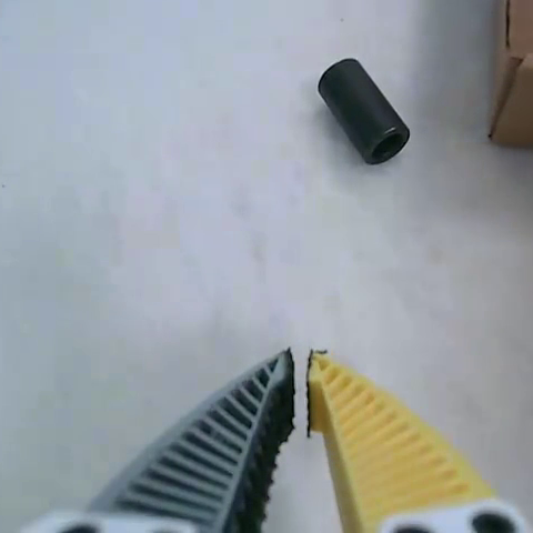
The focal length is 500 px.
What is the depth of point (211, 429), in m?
0.10
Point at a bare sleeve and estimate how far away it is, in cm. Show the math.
Pixel: (363, 110)
Edges: (331, 67), (394, 155)
Size in the image = √((394 - 331)² + (155 - 67)²) = 108 px
Real size ≈ 3.9 cm
Distance = focal length × real size / size in the image = 500 × 3.9 / 108 = 18.1 cm
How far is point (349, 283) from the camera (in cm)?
17.1
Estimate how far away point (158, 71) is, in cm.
21.3
